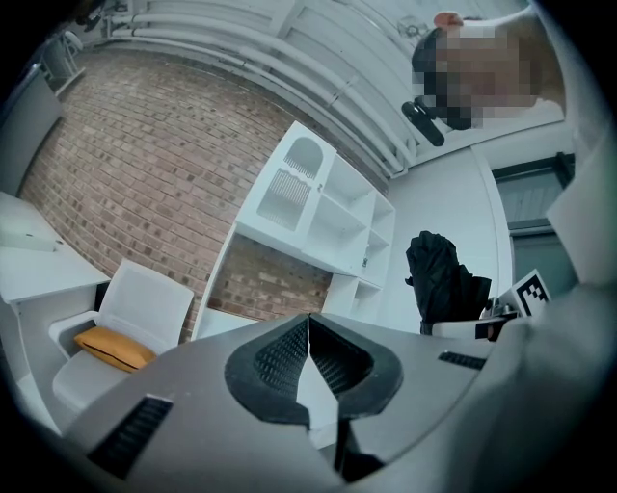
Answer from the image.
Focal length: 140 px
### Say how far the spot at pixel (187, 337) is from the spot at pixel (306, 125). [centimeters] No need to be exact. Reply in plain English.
The distance separating the spot at pixel (187, 337) and the spot at pixel (306, 125) is roughly 178 centimeters.

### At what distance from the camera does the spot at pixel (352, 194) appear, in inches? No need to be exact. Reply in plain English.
The spot at pixel (352, 194) is at a depth of 43 inches.

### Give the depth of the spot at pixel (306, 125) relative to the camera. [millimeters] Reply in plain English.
The spot at pixel (306, 125) is at a depth of 1089 millimeters.

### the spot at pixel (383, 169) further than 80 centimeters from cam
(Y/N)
Y

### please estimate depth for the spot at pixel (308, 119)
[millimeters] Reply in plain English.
The depth of the spot at pixel (308, 119) is 1113 millimeters.

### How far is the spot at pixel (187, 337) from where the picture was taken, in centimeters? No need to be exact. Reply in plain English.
Seen from the camera, the spot at pixel (187, 337) lies at a depth of 59 centimeters.

